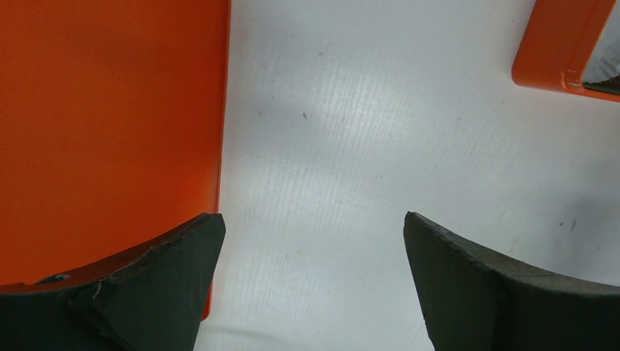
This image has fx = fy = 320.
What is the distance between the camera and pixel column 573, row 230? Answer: ~0.343 m
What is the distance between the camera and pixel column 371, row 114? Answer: ~0.258 m
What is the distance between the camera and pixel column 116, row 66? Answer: ~0.217 m
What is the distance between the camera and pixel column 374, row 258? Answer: ~0.315 m
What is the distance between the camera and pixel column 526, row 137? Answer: ~0.289 m
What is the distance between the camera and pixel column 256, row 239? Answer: ~0.288 m
